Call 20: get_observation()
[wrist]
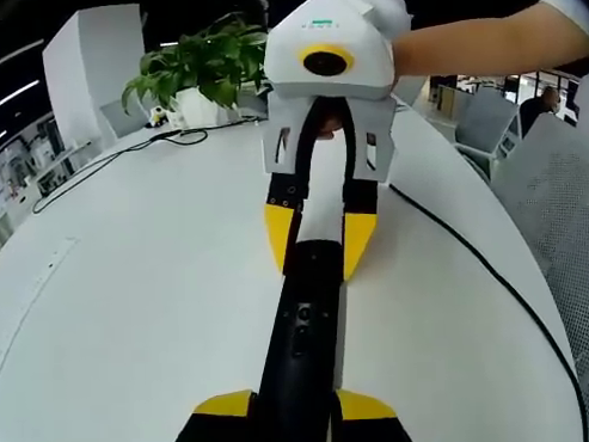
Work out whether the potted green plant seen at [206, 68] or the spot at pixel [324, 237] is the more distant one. potted green plant seen at [206, 68]
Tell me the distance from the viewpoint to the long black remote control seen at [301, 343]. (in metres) 0.122
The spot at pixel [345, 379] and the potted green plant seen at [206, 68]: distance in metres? 0.624
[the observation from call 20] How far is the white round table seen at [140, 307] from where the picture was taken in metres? 0.173
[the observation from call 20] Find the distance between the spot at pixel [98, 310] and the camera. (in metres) 0.173
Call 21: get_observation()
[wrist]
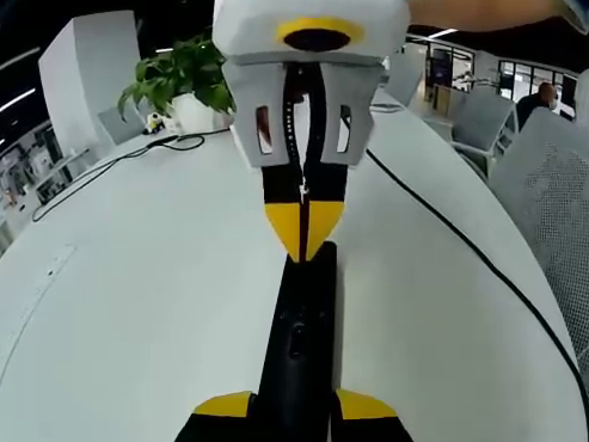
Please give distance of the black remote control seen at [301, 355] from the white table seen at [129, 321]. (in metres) 0.149
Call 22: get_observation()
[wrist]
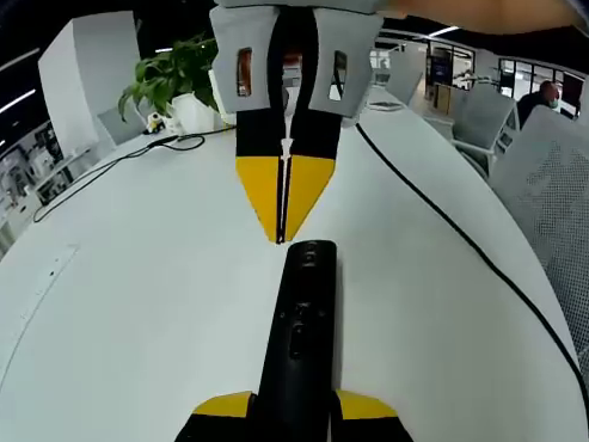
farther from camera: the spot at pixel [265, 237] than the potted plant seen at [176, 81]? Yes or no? no
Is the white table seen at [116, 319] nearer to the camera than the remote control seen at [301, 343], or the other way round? remote control
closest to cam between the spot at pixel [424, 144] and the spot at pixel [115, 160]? spot at pixel [424, 144]
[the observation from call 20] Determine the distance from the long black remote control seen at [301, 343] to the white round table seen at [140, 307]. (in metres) 0.143
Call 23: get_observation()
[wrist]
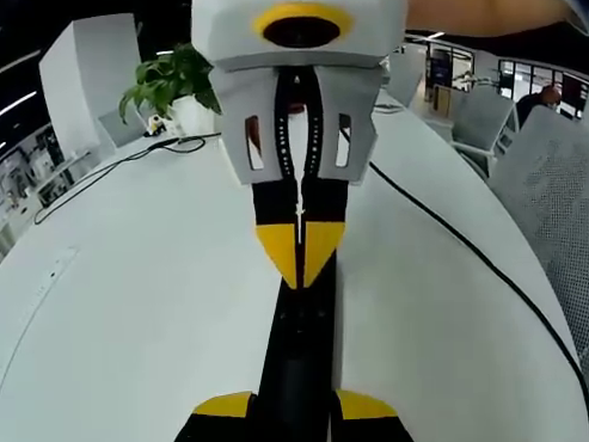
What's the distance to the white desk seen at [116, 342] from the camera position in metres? 0.150
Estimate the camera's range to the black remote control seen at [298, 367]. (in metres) 0.123
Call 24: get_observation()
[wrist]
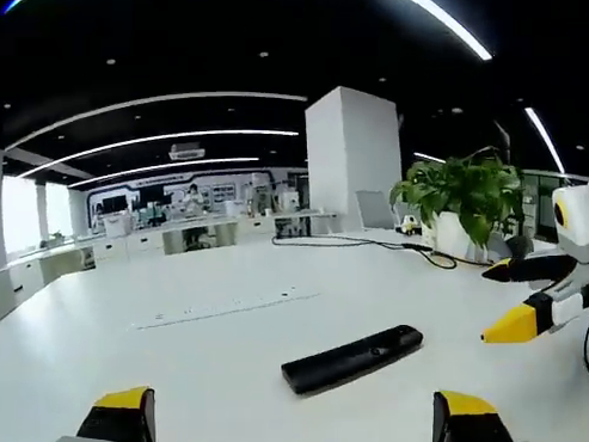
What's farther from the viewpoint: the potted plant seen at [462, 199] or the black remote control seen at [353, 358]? potted plant
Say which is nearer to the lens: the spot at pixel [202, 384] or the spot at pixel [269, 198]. spot at pixel [202, 384]
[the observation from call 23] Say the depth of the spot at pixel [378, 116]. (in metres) 0.630
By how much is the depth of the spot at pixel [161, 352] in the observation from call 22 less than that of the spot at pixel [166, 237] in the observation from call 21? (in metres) 0.112
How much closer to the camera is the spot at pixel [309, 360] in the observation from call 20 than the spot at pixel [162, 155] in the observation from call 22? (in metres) 0.431
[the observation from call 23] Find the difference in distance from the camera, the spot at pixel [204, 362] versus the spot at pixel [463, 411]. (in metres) 0.049
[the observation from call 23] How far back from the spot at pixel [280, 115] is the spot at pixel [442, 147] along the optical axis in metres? 0.296
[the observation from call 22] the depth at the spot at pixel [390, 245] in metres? 0.207
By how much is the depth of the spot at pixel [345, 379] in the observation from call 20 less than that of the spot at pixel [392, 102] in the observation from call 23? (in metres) 0.749
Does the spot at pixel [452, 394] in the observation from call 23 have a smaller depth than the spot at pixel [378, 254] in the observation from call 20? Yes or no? yes
